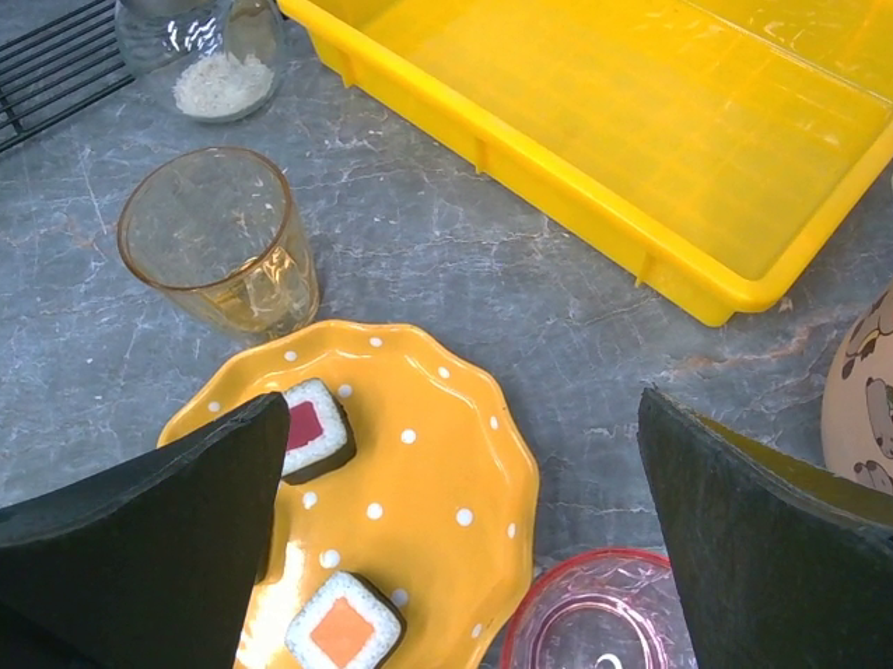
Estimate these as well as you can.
How far left or right should I steer the arm to line up with the dotted yellow plate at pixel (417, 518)? Answer in centimetres. Format: JSON Positive means right.
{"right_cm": -2.2}
how much left or right till im lined up with the yellow tray at pixel (693, 122)
Answer in centimetres. Format: JSON Count right as positive.
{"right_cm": 15.4}
How far must the end effector move forward until its tips are level with the dotted yellow plate? Answer in centimetres. Format: JSON
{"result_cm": 3.7}
Project the fingertip-to-yellow tray at pixel (693, 122) vector onto the approach axis: how long is it? Answer in centimetres. Format: JSON
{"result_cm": 28.3}
